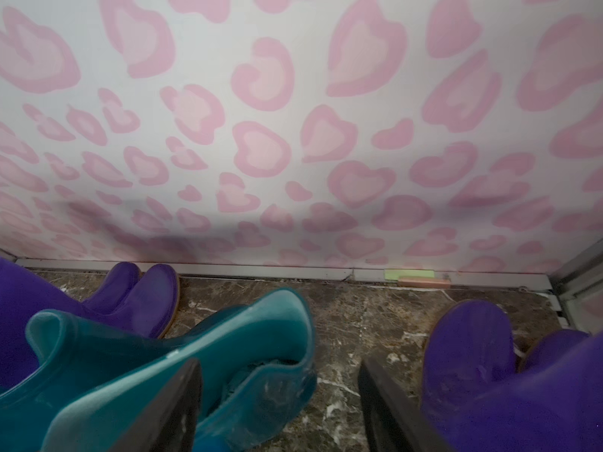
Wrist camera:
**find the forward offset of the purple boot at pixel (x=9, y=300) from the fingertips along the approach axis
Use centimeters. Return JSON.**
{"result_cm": 14.1}

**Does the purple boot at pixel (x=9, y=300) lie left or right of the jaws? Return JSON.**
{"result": "left"}

